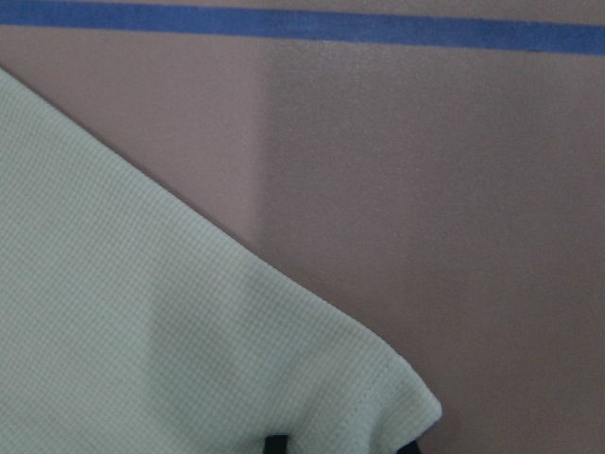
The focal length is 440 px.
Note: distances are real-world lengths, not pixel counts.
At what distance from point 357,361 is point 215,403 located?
0.050 m

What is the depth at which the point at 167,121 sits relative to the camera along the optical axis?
158 mm

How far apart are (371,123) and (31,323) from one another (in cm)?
14.2

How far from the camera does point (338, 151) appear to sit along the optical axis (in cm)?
15.4

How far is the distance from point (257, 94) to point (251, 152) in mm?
21

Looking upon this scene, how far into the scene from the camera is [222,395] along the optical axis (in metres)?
0.146

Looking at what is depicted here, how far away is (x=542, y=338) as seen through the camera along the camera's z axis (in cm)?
14.8

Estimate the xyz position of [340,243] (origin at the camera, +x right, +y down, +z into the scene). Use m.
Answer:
(0.013, 0.006, 0.153)

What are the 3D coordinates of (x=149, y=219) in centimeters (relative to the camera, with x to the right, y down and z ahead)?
(-5.5, -0.2, 15.6)

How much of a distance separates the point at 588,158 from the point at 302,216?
99 mm

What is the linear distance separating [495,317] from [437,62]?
0.090 meters

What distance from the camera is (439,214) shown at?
151mm

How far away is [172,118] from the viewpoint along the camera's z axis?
0.158 m

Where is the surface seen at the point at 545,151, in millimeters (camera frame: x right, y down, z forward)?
(83, -25, 149)

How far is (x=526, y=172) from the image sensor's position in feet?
0.489

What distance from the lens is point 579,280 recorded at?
147 mm

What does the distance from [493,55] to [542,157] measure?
39 millimetres

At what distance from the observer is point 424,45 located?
15.2cm
